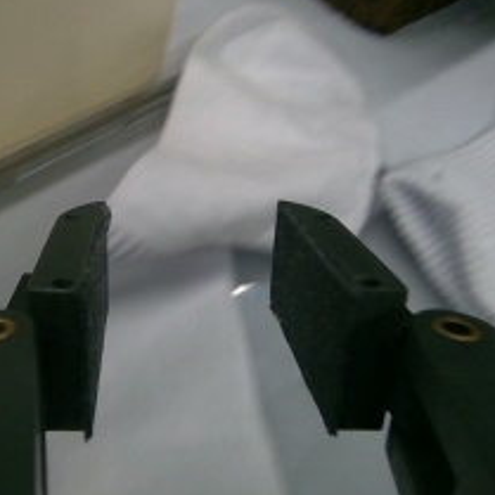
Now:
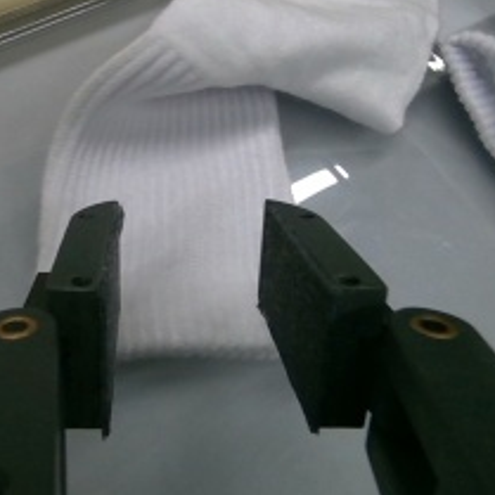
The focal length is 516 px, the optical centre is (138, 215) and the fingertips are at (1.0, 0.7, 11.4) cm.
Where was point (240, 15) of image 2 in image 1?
[181, 192]
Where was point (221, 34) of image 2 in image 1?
[164, 213]
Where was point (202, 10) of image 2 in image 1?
[146, 192]
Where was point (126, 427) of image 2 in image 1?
out of view
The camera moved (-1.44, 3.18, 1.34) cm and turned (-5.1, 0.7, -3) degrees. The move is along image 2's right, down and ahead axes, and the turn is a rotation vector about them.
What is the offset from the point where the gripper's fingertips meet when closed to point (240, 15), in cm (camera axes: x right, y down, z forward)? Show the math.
Match in image 1: (181, 192)
Lens distortion: small
Corrected for the turn = (181, 192) rotated by (5.1, -0.7, 3) degrees = (177, 148)
Disparity in y = 148 − 15 = 133 px
Pixels from centre = 148 − 215 = -67 px
Depth = (focal length × move down − pixels from centre × move ahead) / disparity = (516 × 3.18 − (-67) × 1.34) / 133 = (1640.88 − (-89.78)) / 133 = 1730.66 / 133 = 13.0 cm
Right of the camera = (x − centre x) × depth / focal length = (240 − 138) × 13.0 / 516 = 2.6 cm
Down from the camera = (y − centre y) × depth / focal length = (15 − 215) × 13.0 / 516 = -5.0 cm
From the fingertips = (right, down, depth) − fingertips = (2.6, -5.0, 13.0) − (1.0, 0.7, 11.4) = (1.6, -5.7, 1.6) cm
Would the fingertips close on that exact spot? no
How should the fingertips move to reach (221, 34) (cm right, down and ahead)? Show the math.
Match in image 1: (164, 213)
Lens distortion: small
Corrected for the turn = (164, 213) rotated by (5.1, -0.7, 3) degrees = (159, 168)
Disparity in y = 168 − 34 = 134 px
Pixels from centre = 168 − 215 = -47 px
Depth = (focal length × move down − pixels from centre × move ahead) / disparity = (516 × 3.18 − (-47) × 1.34) / 134 = (1640.88 − (-62.98)) / 134 = 1703.86 / 134 = 12.7 cm
Right of the camera = (x − centre x) × depth / focal length = (221 − 138) × 12.7 / 516 = 2.0 cm
Down from the camera = (y − centre y) × depth / focal length = (34 − 215) × 12.7 / 516 = -4.5 cm
From the fingertips = (right, down, depth) − fingertips = (2.0, -4.5, 12.7) − (1.0, 0.7, 11.4) = (1.0, -5.2, 1.3) cm
Would the fingertips close on that exact spot? no
